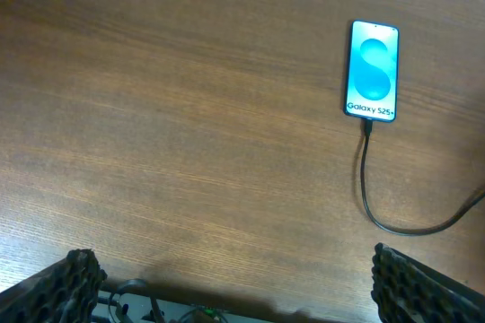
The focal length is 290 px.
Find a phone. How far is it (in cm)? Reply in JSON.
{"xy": [374, 50], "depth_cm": 43.5}
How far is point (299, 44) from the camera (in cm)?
43.4
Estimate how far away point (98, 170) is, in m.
0.371
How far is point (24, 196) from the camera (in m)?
0.356
